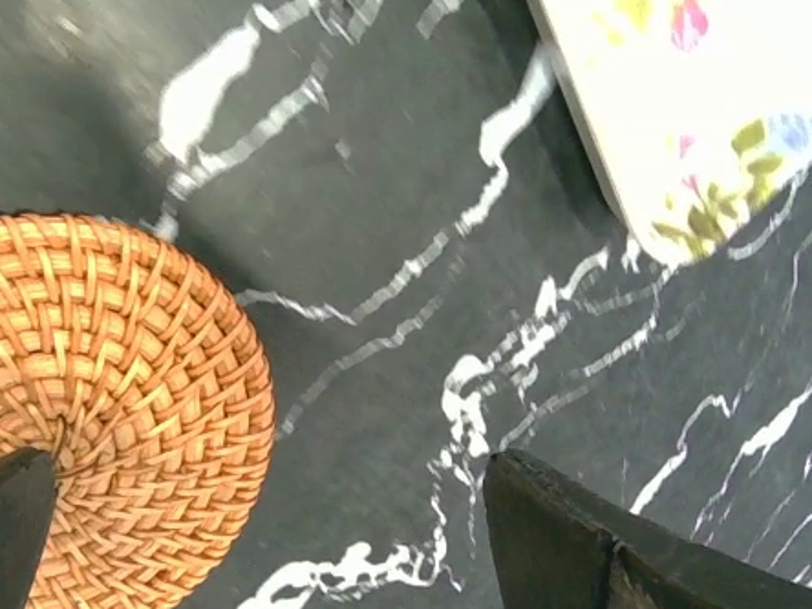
The distance from the fingertips to the floral tray at (734, 41) is 15.7cm.
